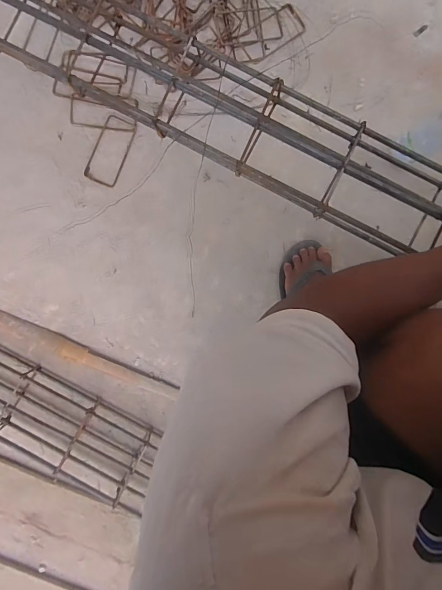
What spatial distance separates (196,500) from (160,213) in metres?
0.639

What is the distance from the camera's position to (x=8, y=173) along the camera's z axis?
2.492ft

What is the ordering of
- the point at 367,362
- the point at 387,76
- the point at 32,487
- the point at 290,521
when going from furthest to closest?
the point at 32,487
the point at 387,76
the point at 367,362
the point at 290,521

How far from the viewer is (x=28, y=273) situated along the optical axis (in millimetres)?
803

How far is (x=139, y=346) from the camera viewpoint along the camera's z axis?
0.818 m

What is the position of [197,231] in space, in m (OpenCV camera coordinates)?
(-0.053, -0.145, 0.763)

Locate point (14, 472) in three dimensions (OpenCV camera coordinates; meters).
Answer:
(-0.478, 0.399, 0.874)

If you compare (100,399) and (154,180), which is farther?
(100,399)

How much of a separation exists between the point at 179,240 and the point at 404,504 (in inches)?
23.89

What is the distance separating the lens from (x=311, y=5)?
2.266 ft

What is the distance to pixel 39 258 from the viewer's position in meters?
0.796

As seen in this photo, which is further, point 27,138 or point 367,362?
point 27,138

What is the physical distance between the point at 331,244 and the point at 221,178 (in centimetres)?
28.2

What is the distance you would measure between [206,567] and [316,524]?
0.059m

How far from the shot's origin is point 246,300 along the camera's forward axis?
800 millimetres

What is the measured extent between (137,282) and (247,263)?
9.88 inches

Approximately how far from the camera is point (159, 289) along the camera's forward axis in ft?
2.601

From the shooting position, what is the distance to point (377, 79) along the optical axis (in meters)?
0.712

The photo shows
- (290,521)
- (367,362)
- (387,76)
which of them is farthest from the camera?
(387,76)

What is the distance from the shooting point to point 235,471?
0.632ft

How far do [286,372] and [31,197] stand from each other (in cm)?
75.0

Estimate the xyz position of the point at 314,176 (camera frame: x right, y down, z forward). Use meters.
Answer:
(0.198, -0.254, 0.723)

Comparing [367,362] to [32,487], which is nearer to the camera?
[367,362]
